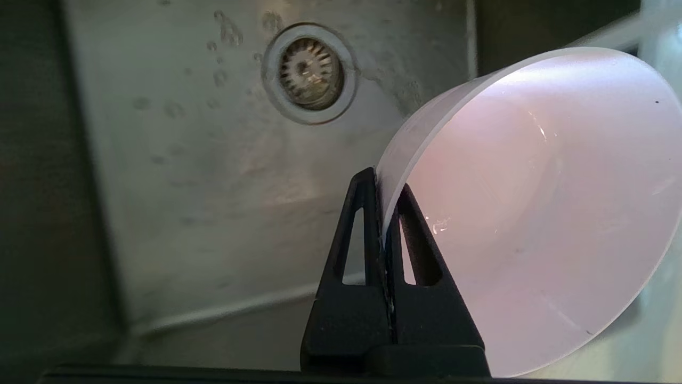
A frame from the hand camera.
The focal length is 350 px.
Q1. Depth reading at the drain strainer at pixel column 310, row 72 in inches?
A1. Approx. 15.6 in.

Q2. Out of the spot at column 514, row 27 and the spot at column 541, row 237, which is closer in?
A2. The spot at column 541, row 237.

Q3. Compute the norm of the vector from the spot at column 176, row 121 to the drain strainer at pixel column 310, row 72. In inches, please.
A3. Approx. 6.1 in.

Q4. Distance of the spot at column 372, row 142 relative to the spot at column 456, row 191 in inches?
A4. Approx. 10.9 in.

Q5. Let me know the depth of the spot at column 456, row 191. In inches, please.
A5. Approx. 7.0 in.

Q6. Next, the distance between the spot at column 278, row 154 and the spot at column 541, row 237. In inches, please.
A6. Approx. 11.6 in.

